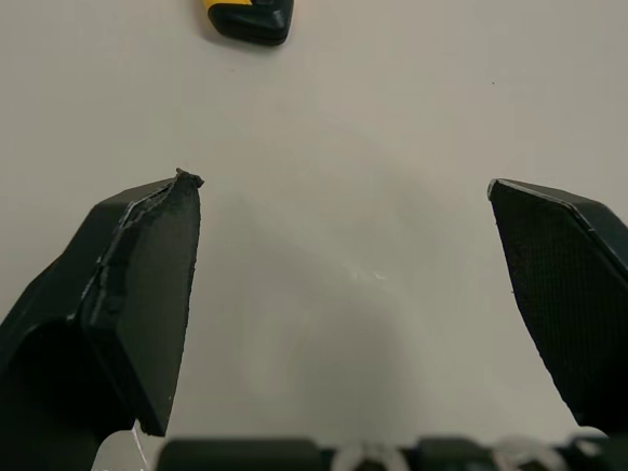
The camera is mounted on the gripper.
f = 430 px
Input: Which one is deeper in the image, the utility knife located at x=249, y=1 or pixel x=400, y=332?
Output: The utility knife located at x=249, y=1 is farther.
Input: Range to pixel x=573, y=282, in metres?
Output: Roughly 0.066 metres.
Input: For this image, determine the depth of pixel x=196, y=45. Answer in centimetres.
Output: Roughly 16.2 centimetres.
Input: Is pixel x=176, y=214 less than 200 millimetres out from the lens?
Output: yes
